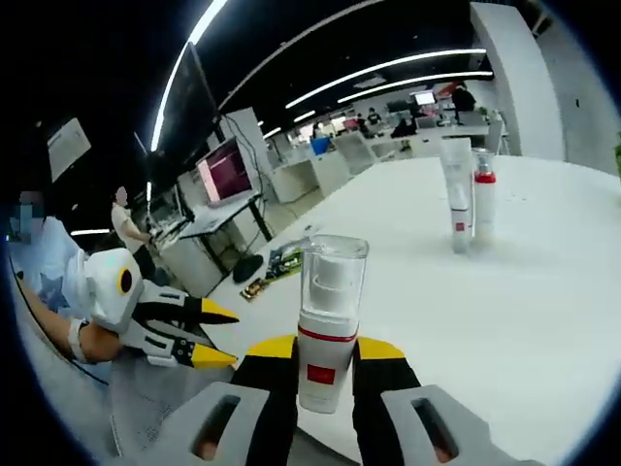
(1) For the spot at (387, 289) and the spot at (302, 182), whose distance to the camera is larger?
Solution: the spot at (302, 182)
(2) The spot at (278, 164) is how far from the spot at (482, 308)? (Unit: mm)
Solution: 3973 millimeters
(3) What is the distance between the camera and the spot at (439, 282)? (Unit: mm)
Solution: 270 millimeters
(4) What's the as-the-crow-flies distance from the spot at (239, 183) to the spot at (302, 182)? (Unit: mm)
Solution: 3208 millimeters
